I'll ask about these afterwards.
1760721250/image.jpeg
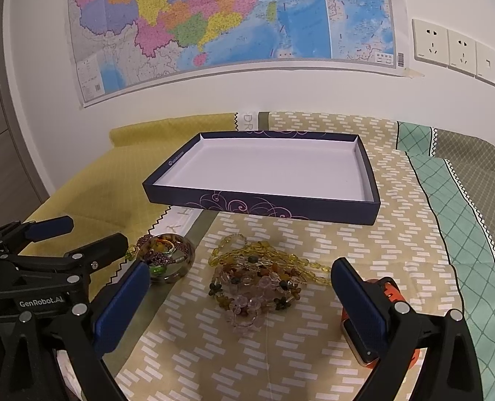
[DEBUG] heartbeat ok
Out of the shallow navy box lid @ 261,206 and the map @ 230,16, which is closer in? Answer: the shallow navy box lid
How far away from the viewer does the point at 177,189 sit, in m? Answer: 0.271 meters
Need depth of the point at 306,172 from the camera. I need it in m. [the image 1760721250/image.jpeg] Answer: 0.315 meters
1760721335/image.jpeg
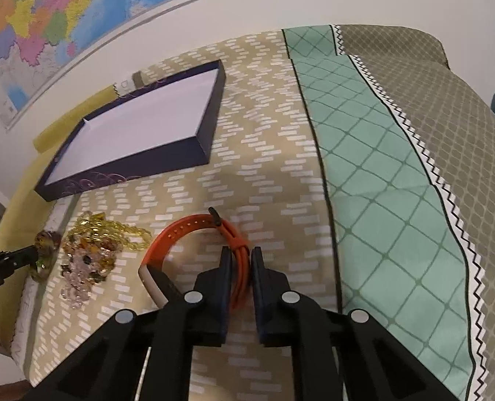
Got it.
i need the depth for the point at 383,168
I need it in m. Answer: 0.143 meters
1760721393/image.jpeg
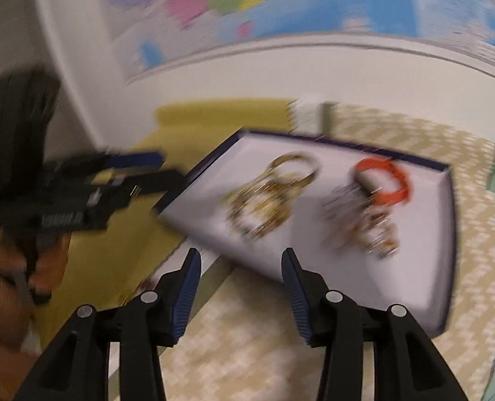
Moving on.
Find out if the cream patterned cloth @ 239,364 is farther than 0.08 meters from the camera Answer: yep
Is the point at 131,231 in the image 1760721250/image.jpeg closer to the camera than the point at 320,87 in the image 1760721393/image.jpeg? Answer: yep
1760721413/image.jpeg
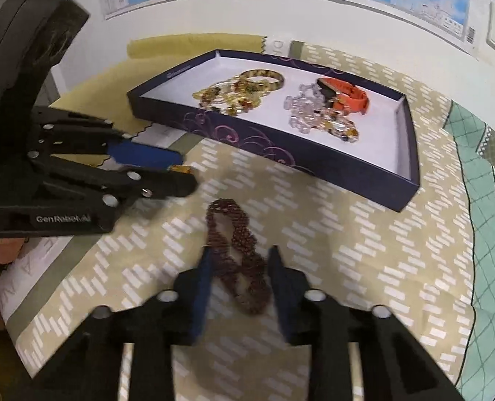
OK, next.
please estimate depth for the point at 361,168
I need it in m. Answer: 0.140 meters
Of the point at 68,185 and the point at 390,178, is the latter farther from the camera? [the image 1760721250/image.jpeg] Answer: nope
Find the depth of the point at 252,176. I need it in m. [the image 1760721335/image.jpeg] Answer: 0.169 meters
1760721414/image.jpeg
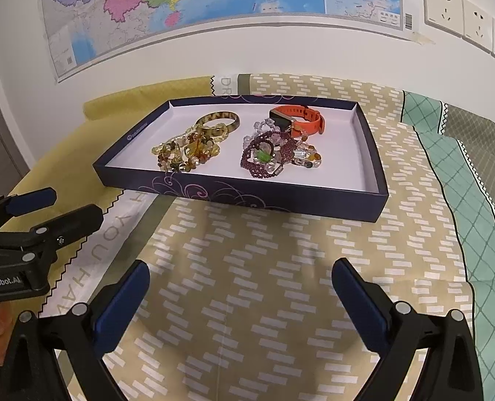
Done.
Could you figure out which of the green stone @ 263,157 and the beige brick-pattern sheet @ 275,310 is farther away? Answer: the green stone
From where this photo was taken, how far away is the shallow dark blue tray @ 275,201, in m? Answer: 0.176 meters
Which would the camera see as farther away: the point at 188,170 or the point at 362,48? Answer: the point at 362,48
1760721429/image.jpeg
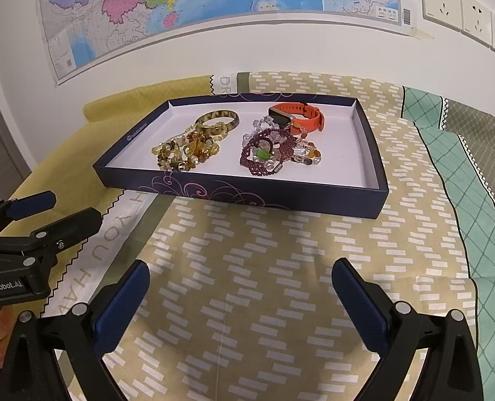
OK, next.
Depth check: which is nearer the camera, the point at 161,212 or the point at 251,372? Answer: the point at 251,372
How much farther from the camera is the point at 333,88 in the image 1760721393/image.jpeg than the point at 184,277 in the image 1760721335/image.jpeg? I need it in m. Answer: 0.160 meters
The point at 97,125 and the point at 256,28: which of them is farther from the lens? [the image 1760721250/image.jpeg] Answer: the point at 97,125
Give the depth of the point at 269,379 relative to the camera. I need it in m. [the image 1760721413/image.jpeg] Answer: 0.085 meters
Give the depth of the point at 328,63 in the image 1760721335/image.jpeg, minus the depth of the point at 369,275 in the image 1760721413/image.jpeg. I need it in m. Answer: 0.130 meters
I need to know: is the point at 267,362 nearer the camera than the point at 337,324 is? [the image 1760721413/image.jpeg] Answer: nope
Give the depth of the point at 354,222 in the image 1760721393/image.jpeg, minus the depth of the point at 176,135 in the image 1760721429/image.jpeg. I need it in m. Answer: -0.081 meters
